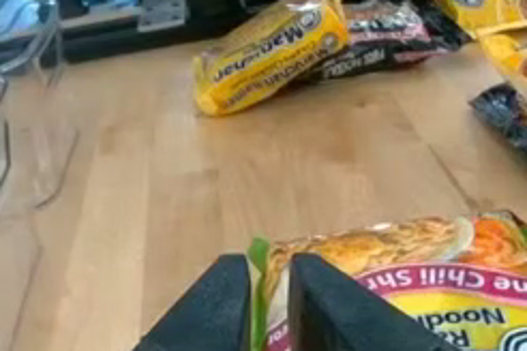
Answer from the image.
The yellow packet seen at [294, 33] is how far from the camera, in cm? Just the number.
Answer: 53.6
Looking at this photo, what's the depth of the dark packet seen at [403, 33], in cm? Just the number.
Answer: 57.6
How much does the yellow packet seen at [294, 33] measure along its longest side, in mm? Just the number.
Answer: 136
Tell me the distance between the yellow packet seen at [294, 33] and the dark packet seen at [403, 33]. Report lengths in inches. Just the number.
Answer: 4.1
